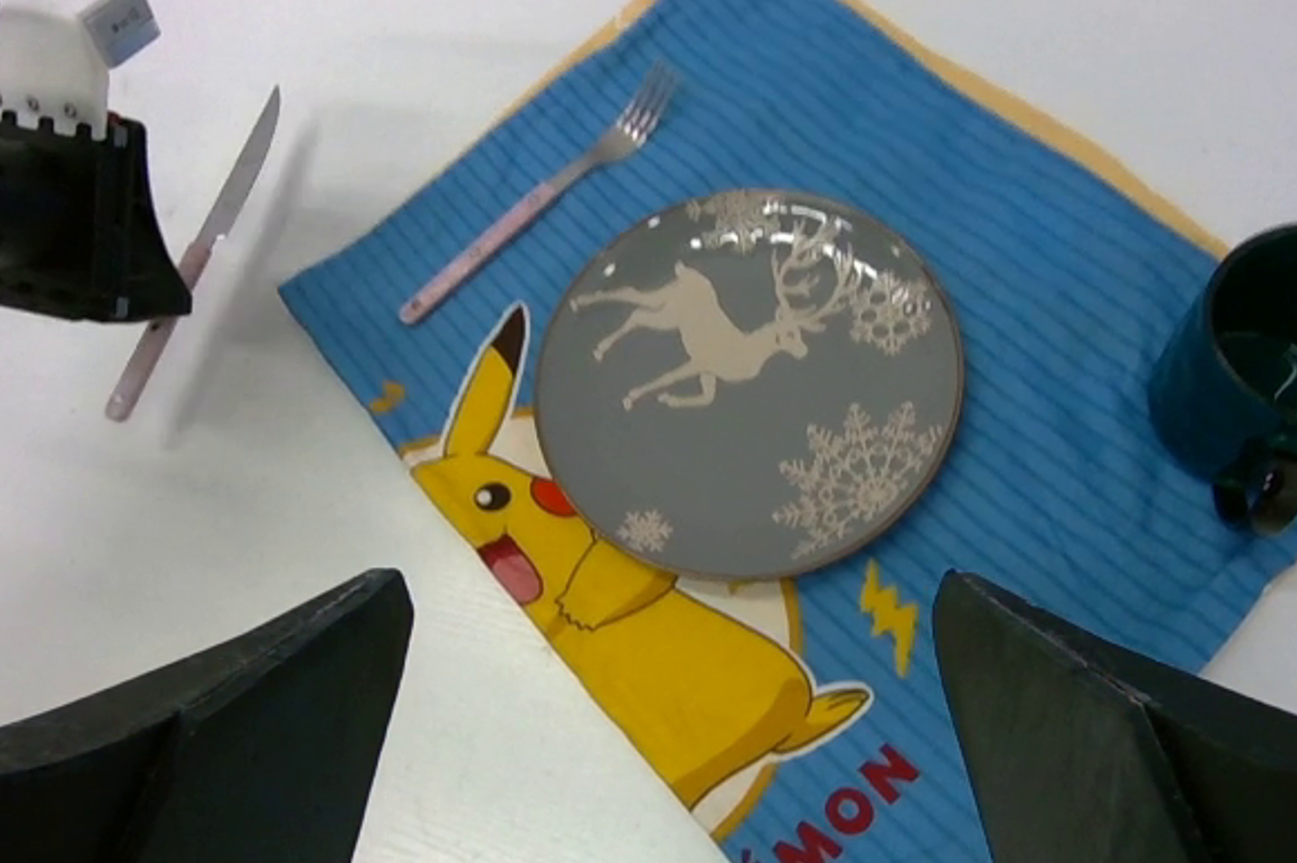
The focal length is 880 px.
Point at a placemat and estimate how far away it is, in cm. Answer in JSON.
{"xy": [1067, 269], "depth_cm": 43.8}
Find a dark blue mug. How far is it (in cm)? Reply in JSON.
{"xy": [1271, 374], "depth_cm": 40.0}
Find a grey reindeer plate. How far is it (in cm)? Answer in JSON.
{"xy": [750, 385], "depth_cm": 44.9}
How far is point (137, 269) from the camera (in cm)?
44.6
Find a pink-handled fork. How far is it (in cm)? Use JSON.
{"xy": [640, 117], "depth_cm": 52.6}
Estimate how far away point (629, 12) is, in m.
0.556
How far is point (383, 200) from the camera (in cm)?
54.7
